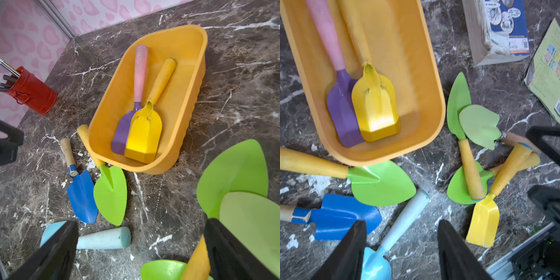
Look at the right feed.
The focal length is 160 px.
Prompt: is it lined up with the yellow shovel located at column 377, row 108 within 3 cm or not
Write 1 for yes and 0 for no.
Response: 0

Prompt: My fingers vs the yellow-orange storage box located at column 428, row 72: how far apart, left to right?
Response: 3.6 cm right

Prompt: How far left or right should I steer the arm to line up with the purple shovel located at column 343, row 114?
Response: 8.7 cm left

Prompt: Suppose you drive the end effector forward by 10 cm. Would you still come up short of the purple shovel located at column 343, row 114? Write 1 for yes and 0 for no.
Response: 1

Prompt: Estimate depth: the yellow-orange storage box located at column 428, row 72.
Response: 22.5 cm

